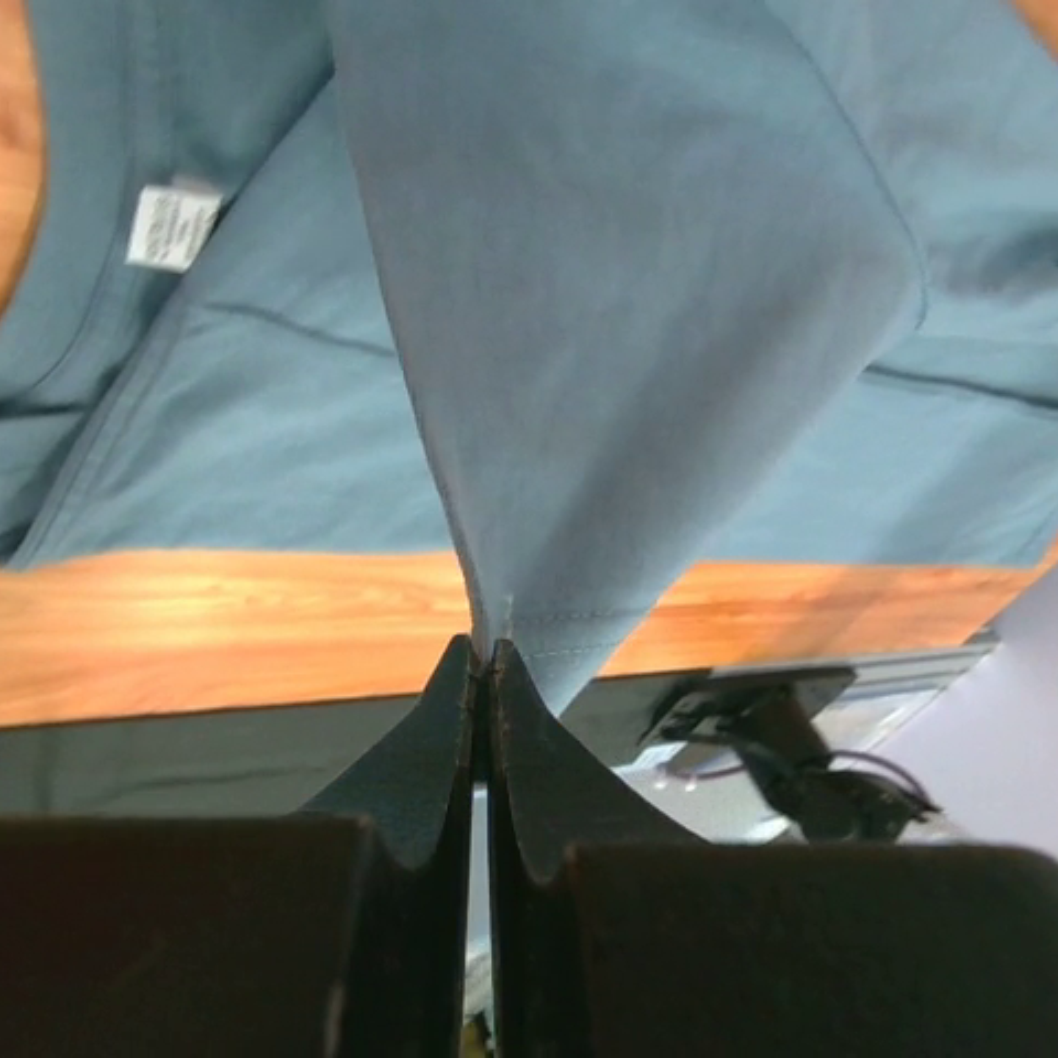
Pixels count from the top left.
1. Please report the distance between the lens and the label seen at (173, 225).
Approximately 22.4 cm.
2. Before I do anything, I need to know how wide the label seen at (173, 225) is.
About 1.9 cm across.
